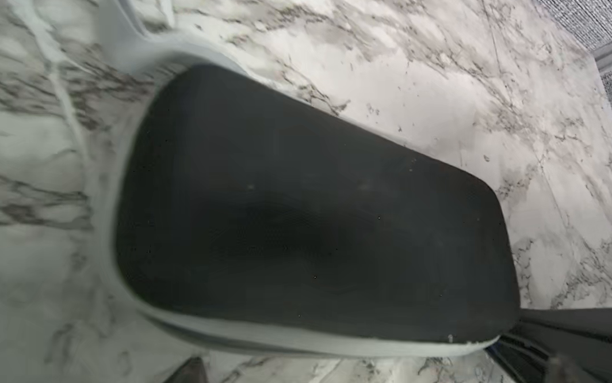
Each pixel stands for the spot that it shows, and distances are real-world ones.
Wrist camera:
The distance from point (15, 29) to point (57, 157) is 4.3 centimeters.
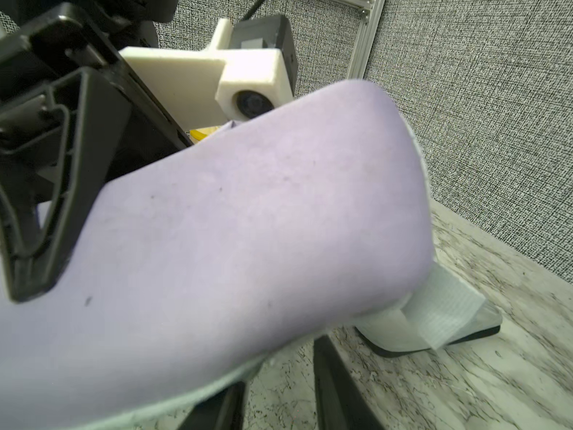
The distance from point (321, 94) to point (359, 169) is 3.4 centimeters.
